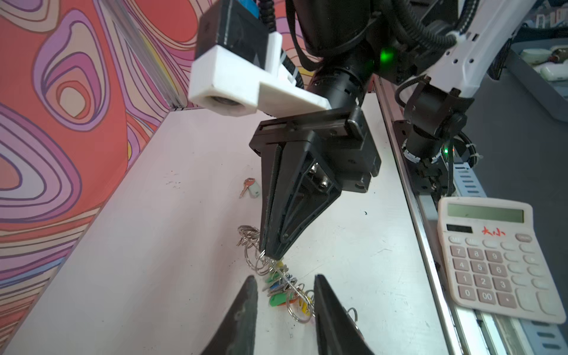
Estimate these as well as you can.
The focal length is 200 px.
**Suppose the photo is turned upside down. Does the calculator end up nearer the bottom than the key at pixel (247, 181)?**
no

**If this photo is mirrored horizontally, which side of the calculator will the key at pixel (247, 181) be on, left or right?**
right

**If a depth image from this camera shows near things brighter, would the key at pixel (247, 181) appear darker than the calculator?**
yes

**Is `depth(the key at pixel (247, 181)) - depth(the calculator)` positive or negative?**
positive

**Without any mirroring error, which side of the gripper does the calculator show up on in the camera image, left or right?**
right

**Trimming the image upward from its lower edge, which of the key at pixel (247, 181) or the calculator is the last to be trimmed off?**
the key

